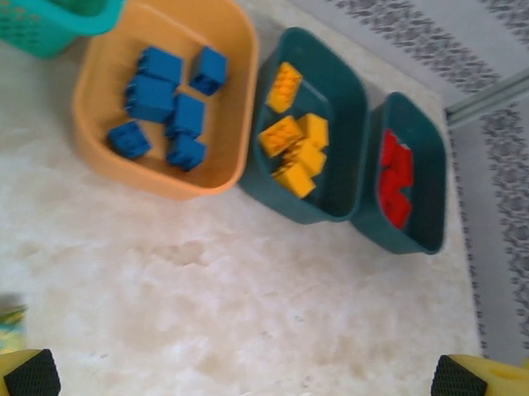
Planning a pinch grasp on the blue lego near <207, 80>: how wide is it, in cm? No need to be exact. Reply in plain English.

The breadth of the blue lego near <207, 80> is about 4 cm.

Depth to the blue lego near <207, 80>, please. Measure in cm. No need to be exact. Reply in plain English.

Seen from the camera, the blue lego near <207, 80> lies at a depth of 44 cm.

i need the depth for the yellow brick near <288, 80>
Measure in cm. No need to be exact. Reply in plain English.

The z-distance from the camera to the yellow brick near <288, 80> is 52 cm.

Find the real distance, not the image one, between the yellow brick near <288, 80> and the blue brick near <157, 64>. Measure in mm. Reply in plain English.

Measured point to point, the yellow brick near <288, 80> and the blue brick near <157, 64> are 196 mm apart.

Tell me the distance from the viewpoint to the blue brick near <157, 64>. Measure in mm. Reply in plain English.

Measured from the camera, the blue brick near <157, 64> is 393 mm away.

